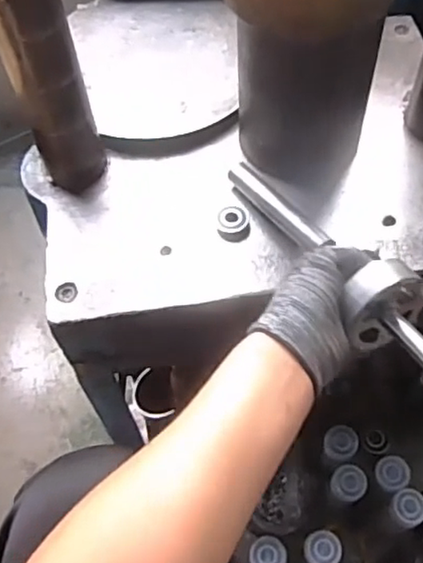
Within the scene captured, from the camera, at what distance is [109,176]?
2.192ft

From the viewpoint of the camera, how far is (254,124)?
2.053 feet

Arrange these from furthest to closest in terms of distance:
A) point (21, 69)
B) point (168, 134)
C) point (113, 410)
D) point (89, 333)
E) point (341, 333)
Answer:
1. point (113, 410)
2. point (168, 134)
3. point (89, 333)
4. point (21, 69)
5. point (341, 333)

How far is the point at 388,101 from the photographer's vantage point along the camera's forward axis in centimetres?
69.8

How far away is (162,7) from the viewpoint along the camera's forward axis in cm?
77.2

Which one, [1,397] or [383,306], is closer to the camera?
[383,306]

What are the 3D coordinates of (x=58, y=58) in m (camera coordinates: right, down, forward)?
(-0.133, -0.194, 0.542)

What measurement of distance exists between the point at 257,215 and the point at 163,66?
0.231 m

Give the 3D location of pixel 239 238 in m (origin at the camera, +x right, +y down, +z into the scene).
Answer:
(0.028, -0.043, 0.613)

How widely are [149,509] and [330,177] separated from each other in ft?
1.280

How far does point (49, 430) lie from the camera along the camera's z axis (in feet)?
3.237

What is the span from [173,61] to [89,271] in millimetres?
283

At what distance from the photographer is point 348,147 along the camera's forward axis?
0.634 m

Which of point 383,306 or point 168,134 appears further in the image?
point 168,134

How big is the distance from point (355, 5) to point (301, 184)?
0.676 ft

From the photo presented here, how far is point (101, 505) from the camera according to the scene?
38.5cm

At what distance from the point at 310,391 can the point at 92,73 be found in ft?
1.497

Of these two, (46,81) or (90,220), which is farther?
(90,220)

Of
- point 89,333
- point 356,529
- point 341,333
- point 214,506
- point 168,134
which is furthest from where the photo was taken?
point 356,529

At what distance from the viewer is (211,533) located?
39.6 centimetres

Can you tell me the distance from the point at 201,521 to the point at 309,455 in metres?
0.520

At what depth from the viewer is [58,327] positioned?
0.587 metres

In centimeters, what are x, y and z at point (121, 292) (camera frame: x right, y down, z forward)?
(-8.4, 1.0, 59.0)
